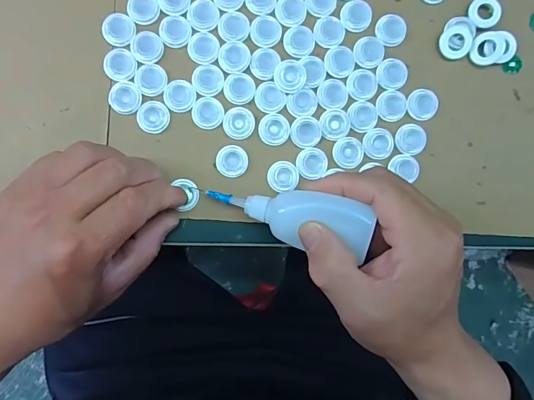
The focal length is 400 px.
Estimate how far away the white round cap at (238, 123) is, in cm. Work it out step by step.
Opposite edges: (238, 107), (238, 140)
Physical size ≈ 2.4 cm
Apparent size = 140 − 107 = 33 px
Distance = focal length × physical size / apparent size = 400 × 2.4 / 33 = 29.1 cm
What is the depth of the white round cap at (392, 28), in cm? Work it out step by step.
Opposite edges: (390, 14), (390, 47)
Physical size ≈ 2.4 cm
Apparent size = 47 − 14 = 33 px
Distance = focal length × physical size / apparent size = 400 × 2.4 / 33 = 29.1 cm
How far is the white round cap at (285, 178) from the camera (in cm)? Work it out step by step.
Opposite edges: (266, 176), (299, 176)
Physical size ≈ 2.4 cm
Apparent size = 299 − 266 = 33 px
Distance = focal length × physical size / apparent size = 400 × 2.4 / 33 = 29.1 cm
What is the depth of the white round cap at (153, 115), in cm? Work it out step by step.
Opposite edges: (153, 100), (153, 134)
Physical size ≈ 2.4 cm
Apparent size = 134 − 100 = 34 px
Distance = focal length × physical size / apparent size = 400 × 2.4 / 34 = 28.2 cm
